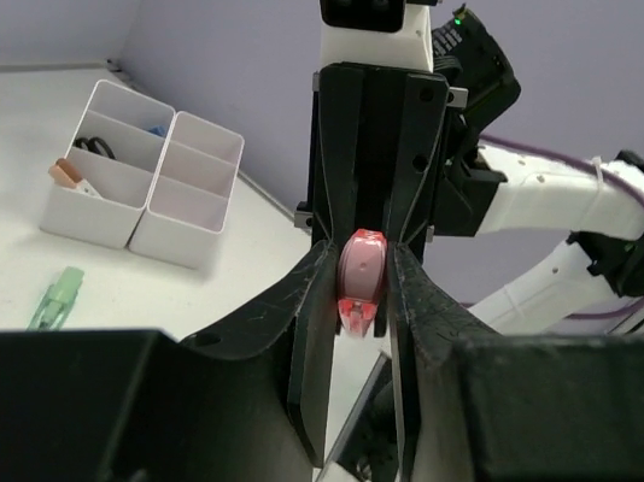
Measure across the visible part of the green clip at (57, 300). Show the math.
True size ≈ 2.8 cm
Opposite edges: (44, 294), (71, 308)
Size in pixels = √((71 − 44)² + (308 − 294)²) = 30 px
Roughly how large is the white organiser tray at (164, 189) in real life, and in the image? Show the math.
True size ≈ 18.8 cm
Opposite edges: (126, 245), (167, 105)
Size in pixels = √((167 − 126)² + (245 − 105)²) = 146 px
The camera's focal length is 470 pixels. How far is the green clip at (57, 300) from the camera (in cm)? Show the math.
Distance from the camera = focal length × true size ÷ size in pixels = 470 × 2.8 ÷ 30 = 43.9 cm
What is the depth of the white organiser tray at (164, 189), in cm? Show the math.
Distance from the camera = focal length × true size ÷ size in pixels = 470 × 18.8 ÷ 146 = 60.5 cm
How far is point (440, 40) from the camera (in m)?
0.299
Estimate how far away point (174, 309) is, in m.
0.545
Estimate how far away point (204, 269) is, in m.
0.620
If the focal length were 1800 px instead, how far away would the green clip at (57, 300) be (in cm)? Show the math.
Distance from the camera = focal length × true size ÷ size in pixels = 1800 × 2.8 ÷ 30 = 168.0 cm
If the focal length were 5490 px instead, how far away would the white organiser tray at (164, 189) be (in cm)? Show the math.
Distance from the camera = focal length × true size ÷ size in pixels = 5490 × 18.8 ÷ 146 = 706.9 cm
